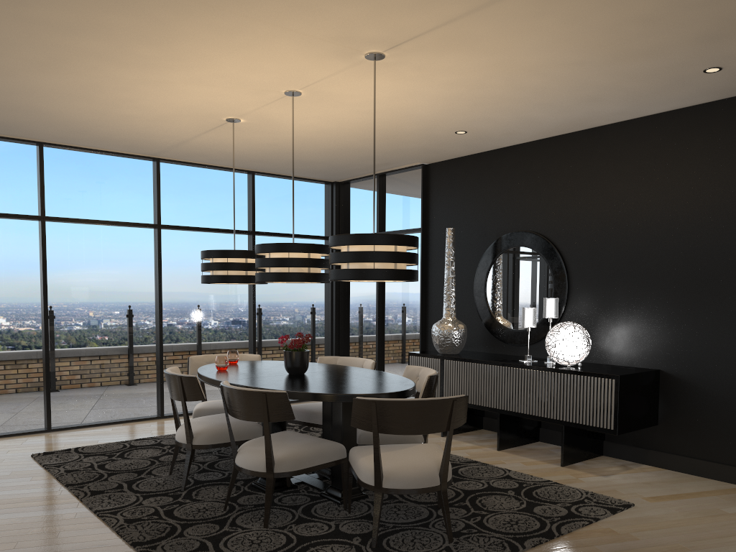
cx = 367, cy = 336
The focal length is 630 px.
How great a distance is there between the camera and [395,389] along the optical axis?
12.5ft

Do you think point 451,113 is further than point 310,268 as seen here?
Yes

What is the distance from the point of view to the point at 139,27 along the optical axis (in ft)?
11.0

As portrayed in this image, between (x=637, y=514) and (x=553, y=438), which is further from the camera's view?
(x=553, y=438)

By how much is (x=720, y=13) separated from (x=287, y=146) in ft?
12.6

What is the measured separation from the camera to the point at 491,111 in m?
4.84

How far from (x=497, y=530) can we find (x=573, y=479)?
1.32 m

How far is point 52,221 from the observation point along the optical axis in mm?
6012

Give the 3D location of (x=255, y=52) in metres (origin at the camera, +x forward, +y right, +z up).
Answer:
(3.69, -0.65, 1.65)

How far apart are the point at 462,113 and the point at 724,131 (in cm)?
187

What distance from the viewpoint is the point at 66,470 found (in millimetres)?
4720

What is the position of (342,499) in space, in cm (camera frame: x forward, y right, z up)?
(401, -16, -103)

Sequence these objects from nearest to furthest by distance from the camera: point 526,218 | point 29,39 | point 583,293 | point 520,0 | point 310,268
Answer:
1. point 520,0
2. point 29,39
3. point 310,268
4. point 583,293
5. point 526,218

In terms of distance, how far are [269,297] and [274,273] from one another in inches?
131

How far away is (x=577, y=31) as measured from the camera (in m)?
3.37

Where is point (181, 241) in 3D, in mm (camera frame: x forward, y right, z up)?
(6832, -2008, 1030)

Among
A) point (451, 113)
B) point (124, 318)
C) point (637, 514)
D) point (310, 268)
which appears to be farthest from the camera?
point (124, 318)

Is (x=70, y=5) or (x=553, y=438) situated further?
(x=553, y=438)

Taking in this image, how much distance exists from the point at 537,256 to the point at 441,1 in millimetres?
3092

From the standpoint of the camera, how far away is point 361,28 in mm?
3343

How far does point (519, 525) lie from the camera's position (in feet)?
12.0

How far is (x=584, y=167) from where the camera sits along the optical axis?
5.36 m

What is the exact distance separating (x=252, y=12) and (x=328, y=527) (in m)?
2.75
